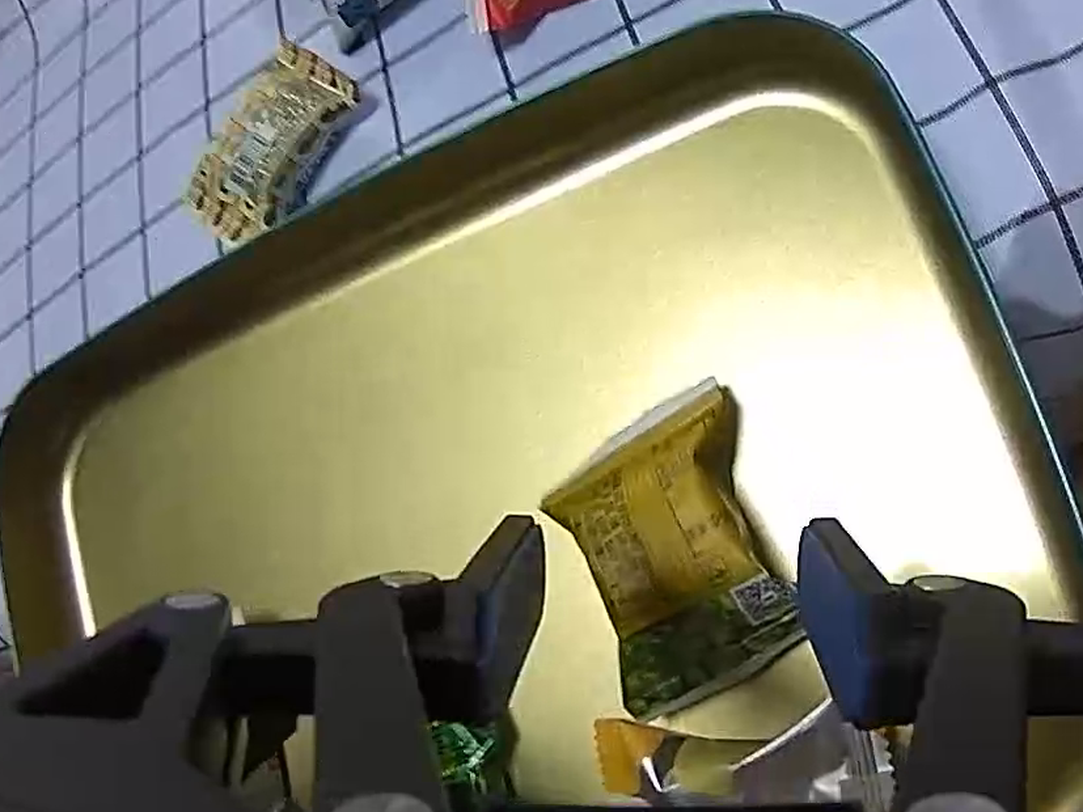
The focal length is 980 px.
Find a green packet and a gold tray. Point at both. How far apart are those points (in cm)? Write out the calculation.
Green packet: at (699, 614), depth ≈ 20.3 cm
Gold tray: at (335, 407), depth ≈ 27.0 cm
Difference in the image plane ≈ 11.0 cm
Depth difference = 27.0 − 20.3 = 6.7 cm
Total distance = √(difference in the image plane² + depth difference²) = √(11.0² + 6.7²) = 12.9 cm
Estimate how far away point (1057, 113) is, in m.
0.231
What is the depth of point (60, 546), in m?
0.288
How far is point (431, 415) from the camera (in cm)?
26.1
